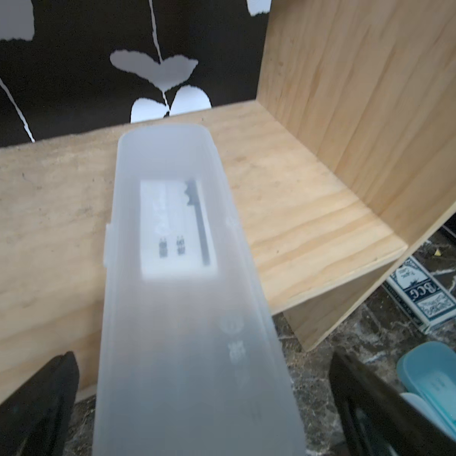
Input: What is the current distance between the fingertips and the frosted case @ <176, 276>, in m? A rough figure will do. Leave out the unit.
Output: 0.05
